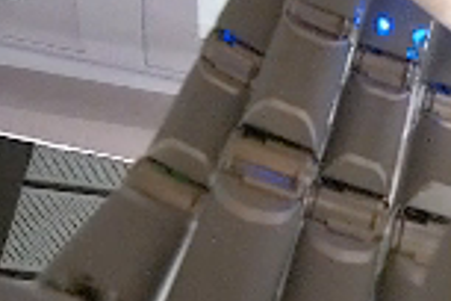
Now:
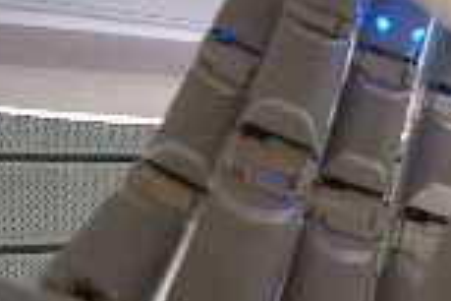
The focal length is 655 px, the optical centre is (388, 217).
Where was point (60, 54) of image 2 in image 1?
hidden
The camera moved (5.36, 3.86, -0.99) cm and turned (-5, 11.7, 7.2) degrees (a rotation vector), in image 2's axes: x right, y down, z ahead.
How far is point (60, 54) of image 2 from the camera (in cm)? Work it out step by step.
Same point in image 1: hidden, so can't triangulate
Depth by eye ≈ 69.2 cm
